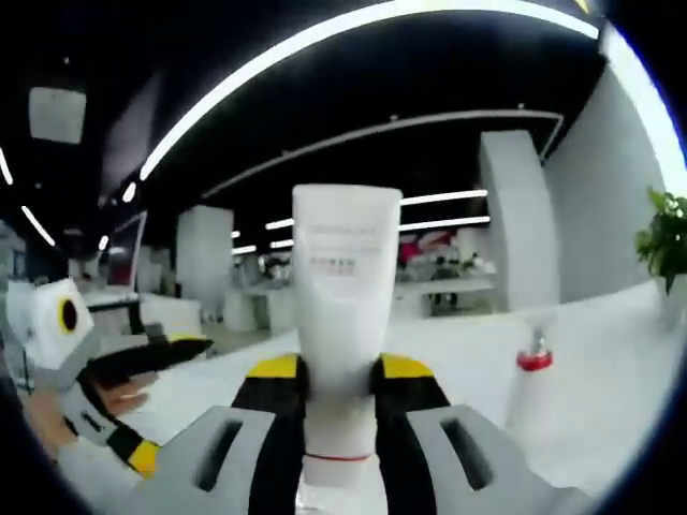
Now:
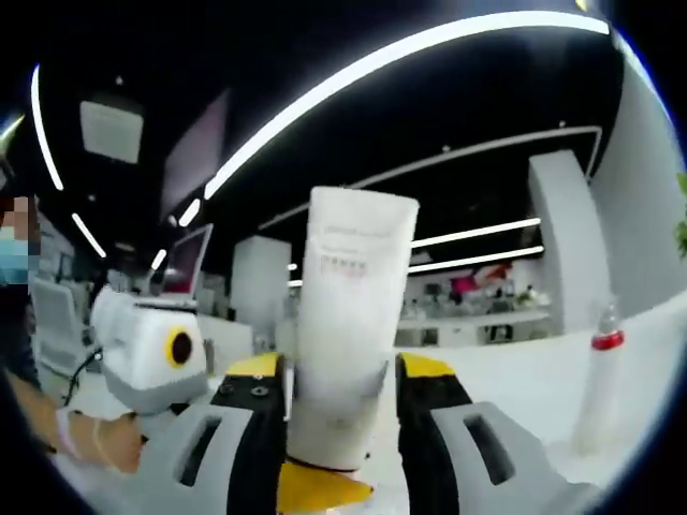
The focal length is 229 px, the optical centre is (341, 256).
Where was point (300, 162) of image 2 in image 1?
[242, 129]
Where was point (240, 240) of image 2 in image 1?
[184, 211]
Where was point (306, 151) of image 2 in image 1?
[249, 118]
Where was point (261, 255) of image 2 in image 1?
[204, 225]
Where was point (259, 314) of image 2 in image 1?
[205, 287]
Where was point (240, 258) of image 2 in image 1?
[184, 229]
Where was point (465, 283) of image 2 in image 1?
[408, 248]
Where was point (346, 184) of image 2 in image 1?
[288, 150]
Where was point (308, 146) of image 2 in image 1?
[251, 112]
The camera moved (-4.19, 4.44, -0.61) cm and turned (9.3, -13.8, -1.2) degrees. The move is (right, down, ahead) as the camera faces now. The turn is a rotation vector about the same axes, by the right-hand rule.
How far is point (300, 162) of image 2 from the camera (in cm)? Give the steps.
Same point in image 1: (242, 129)
Lens distortion: too large to triangulate
Depth ≈ 292.9 cm
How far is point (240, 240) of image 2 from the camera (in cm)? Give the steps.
Same point in image 1: (184, 211)
Lens distortion: too large to triangulate
Depth ≈ 501.7 cm
